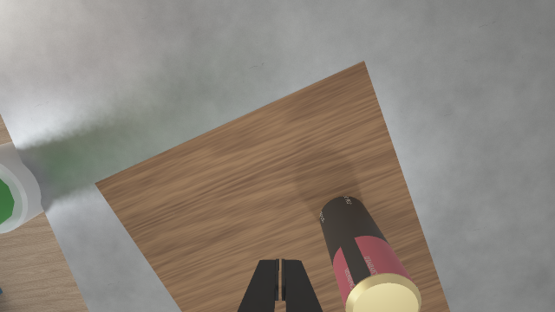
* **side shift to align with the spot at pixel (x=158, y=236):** 14 centimetres to the left
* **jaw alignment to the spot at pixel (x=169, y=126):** 11 centimetres to the left, 3 centimetres up
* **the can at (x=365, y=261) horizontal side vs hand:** right
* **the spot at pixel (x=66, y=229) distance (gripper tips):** 33 centimetres
